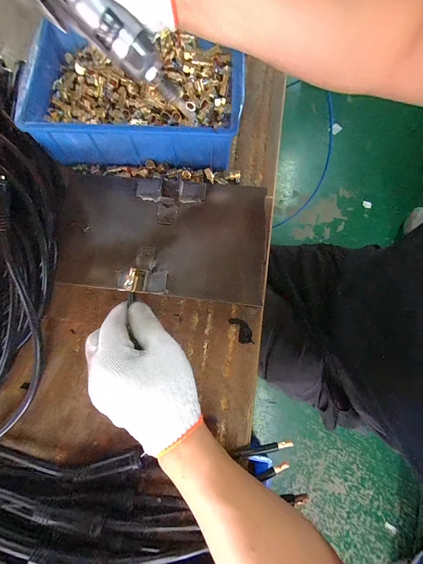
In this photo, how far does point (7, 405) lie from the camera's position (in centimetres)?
30.3

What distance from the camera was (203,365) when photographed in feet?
1.055

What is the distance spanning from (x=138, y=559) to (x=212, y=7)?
519 mm

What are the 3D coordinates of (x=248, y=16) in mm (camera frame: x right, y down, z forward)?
(34, -245, 225)

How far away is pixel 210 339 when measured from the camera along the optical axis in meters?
0.331

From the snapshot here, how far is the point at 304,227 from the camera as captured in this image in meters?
1.198

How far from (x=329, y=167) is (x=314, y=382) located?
1.210m

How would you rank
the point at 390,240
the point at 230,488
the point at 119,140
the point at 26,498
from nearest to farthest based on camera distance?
the point at 230,488 < the point at 26,498 < the point at 119,140 < the point at 390,240

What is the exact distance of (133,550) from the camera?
0.239 meters

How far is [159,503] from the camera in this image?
10.43 inches

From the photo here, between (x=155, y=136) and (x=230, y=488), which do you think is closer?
(x=230, y=488)

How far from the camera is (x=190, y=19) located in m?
0.232

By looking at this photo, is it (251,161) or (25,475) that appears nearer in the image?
(25,475)

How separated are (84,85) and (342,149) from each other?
4.141 feet

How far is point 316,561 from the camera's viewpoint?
228mm

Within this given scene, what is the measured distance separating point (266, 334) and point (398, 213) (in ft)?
3.947

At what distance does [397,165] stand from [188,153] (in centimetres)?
129.1

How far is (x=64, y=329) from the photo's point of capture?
32.9 centimetres

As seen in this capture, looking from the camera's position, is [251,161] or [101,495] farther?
[251,161]

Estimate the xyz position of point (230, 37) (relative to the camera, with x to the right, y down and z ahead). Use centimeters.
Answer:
(1.9, -24.3, 24.2)

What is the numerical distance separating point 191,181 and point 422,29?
286 mm

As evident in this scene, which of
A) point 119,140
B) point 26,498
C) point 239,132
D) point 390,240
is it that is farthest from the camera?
point 390,240

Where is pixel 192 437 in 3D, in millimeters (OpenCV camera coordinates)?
(-16, 134, 211)
